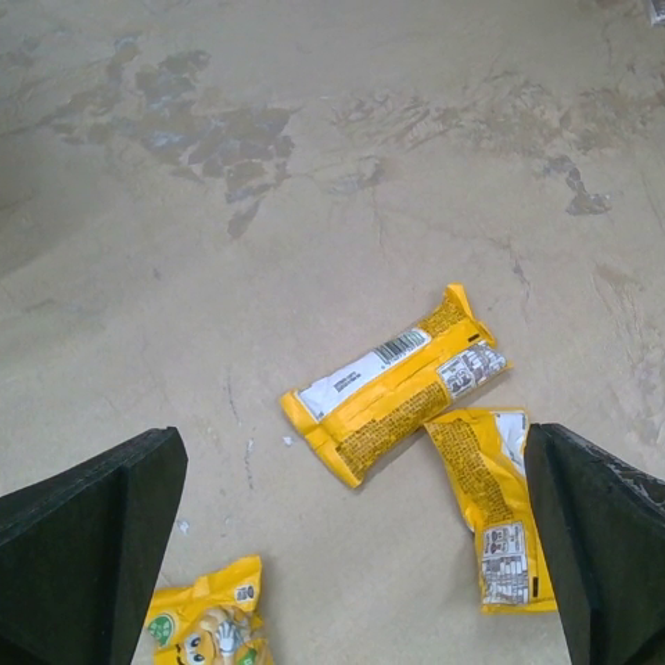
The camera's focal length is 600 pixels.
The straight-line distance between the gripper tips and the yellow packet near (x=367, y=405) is 18.2 cm.
